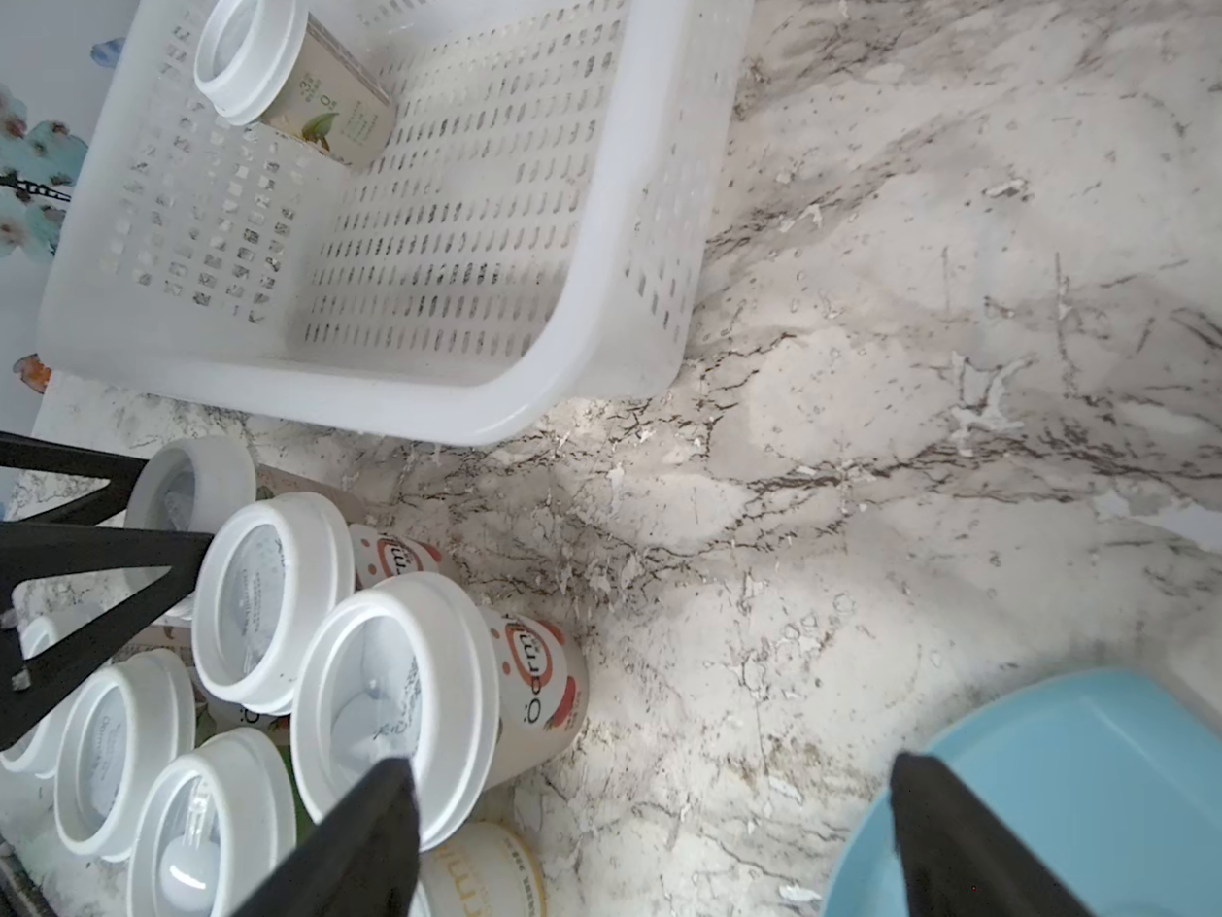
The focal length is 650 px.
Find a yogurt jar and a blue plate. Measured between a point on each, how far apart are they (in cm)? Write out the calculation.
Yogurt jar: at (274, 72), depth ≈ 31.4 cm
Blue plate: at (1180, 844), depth ≈ 14.9 cm
Difference in the image plane ≈ 38.8 cm
Depth difference = 31.4 − 14.9 = 16.5 cm
Total distance = √(difference in the image plane² + depth difference²) = √(38.8² + 16.5²) = 42.2 cm
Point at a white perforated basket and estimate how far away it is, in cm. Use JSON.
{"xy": [461, 286], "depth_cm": 32.1}
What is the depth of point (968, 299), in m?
0.201
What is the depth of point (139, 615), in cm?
22.2
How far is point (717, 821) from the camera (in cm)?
20.6
